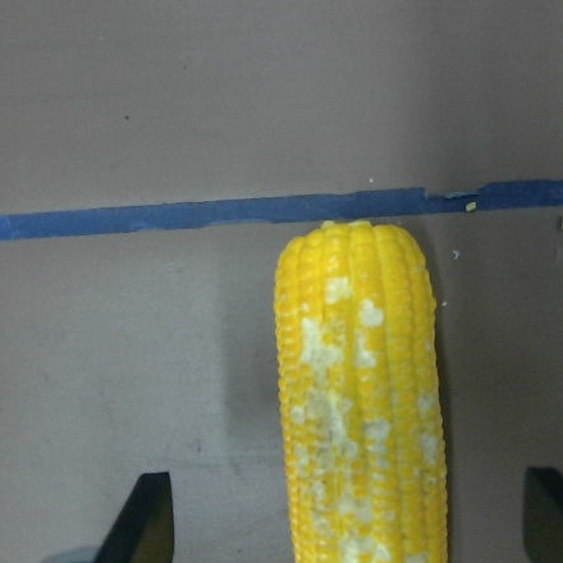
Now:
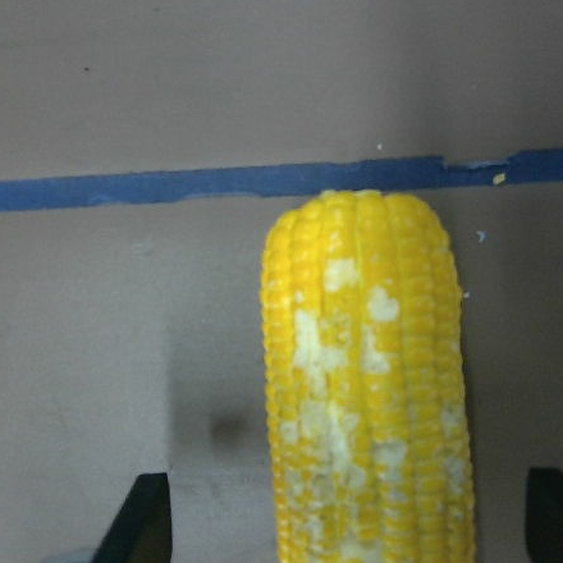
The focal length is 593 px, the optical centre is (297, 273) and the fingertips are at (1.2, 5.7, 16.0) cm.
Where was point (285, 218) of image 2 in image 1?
[294, 244]
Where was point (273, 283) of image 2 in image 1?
[284, 296]
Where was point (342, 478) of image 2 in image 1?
[339, 450]
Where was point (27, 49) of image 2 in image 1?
[77, 100]
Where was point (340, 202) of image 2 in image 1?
[337, 232]
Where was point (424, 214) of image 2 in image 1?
[404, 241]
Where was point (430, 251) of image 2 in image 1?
[408, 270]
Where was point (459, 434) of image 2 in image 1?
[433, 416]
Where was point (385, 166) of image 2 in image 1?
[376, 197]
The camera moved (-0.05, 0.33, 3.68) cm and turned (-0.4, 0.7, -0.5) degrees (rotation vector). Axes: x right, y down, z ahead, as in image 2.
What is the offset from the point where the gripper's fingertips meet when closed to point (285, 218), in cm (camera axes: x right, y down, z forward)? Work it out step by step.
In image 1: (294, 244)
Lens distortion: small
Without the rotation = (294, 244) rotated by (0.4, -0.7, 0.5) degrees = (287, 240)
Shift in y = 240 - 218 = 22 px
Pixels from centre = 240 - 273 = -33 px
Depth = (focal length · move down - pixels from centre · move ahead) / shift = (593 · 0.33 - (-33) · 3.68) / 22 = (195.69 - (-121.44)) / 22 = 317.13 / 22 = 14.4 cm
Right of the camera = (x - centre x) · depth / focal length = (285 - 297) · 14.4 / 593 = -0.3 cm
Down from the camera = (y - centre y) · depth / focal length = (218 - 273) · 14.4 / 593 = -1.3 cm
Offset = (right, down, depth) - fingertips = (-0.3, -1.3, 14.4) - (1.2, 5.7, 16.0) = (-1.5, -7.0, -1.6) cm
Between the fingers? no
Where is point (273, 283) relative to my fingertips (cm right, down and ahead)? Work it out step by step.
In image 1: (284, 296)
Lens distortion: small
Without the rotation = (284, 296) rotated by (0.4, -0.7, 0.5) degrees = (277, 292)
Shift in y = 292 - 283 = 9 px, too small to triangulate
Estimated depth ≈ 14.6 cm
Right of the camera = (x - centre x) · depth / focal length = (273 - 297) · 14.6 / 593 = -0.6 cm
Down from the camera = (y - centre y) · depth / focal length = (283 - 273) · 14.6 / 593 = 0.2 cm
Offset = (right, down, depth) - fingertips = (-0.6, 0.2, 14.6) - (1.2, 5.7, 16.0) = (-1.8, -5.5, -1.4) cm
Between the fingers? no
